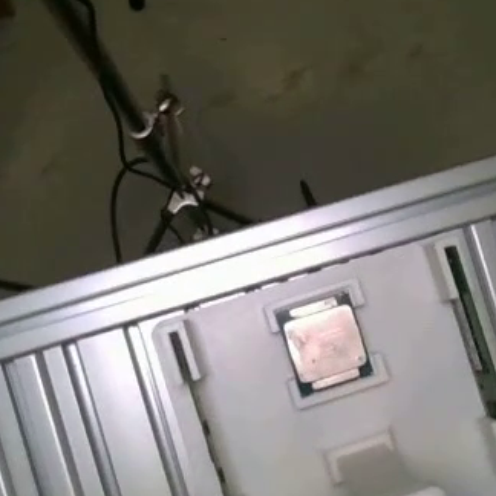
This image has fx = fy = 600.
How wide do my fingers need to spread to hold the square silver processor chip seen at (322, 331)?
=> 1.7 inches.
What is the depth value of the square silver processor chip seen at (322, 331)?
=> 14.0 inches.
